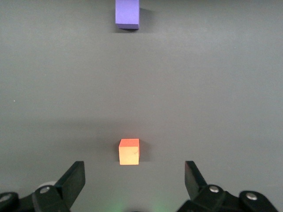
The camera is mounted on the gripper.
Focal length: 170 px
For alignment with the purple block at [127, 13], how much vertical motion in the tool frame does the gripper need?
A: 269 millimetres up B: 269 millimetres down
A
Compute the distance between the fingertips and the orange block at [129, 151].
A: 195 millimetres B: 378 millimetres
B
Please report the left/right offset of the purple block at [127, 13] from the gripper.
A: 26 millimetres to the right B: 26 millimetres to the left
B
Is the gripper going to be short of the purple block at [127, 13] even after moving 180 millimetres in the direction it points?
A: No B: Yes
B
